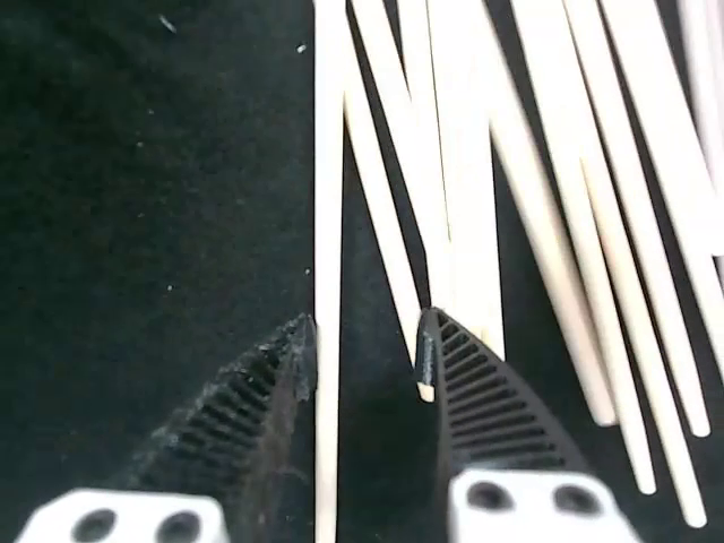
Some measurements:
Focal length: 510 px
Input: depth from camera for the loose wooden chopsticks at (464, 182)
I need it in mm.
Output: 122
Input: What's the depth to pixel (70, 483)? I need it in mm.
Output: 133
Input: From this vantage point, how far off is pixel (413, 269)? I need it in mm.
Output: 127
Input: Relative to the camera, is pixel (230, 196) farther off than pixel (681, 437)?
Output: No
